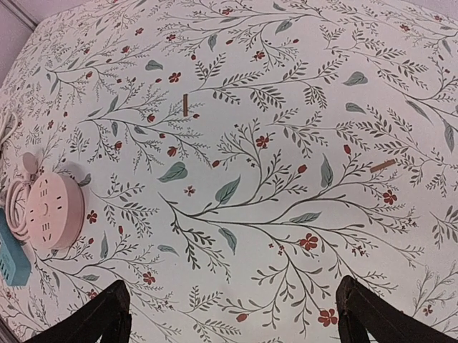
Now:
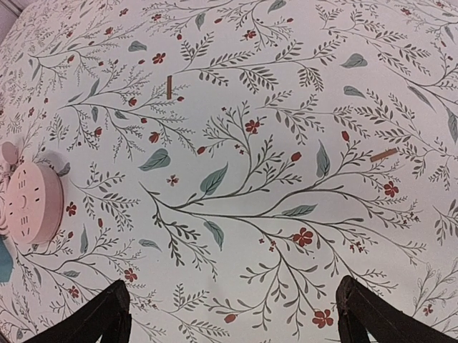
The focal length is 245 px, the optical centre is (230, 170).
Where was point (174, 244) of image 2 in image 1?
[191, 249]
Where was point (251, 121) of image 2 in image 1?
[261, 136]
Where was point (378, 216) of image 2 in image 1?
[378, 222]
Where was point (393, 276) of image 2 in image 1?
[393, 277]
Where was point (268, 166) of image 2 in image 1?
[276, 177]
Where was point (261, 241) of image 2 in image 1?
[271, 245]
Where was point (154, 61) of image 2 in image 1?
[170, 80]
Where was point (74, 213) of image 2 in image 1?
[94, 220]
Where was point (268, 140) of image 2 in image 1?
[276, 154]
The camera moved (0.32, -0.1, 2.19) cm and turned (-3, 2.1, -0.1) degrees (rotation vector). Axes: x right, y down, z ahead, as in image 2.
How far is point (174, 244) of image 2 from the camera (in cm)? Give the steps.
Match in image 1: (191, 249)
Lens distortion: too large to triangulate
Depth ~ 20.6 cm
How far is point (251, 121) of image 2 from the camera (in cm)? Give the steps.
Match in image 1: (261, 136)
Lens distortion: small
With the camera's turn undone = (261, 136) rotated by (3, -2.1, 0.1) degrees = (252, 123)
Disparity in y = 123 - 121 = 2 px, too small to triangulate
Depth ~ 21.9 cm
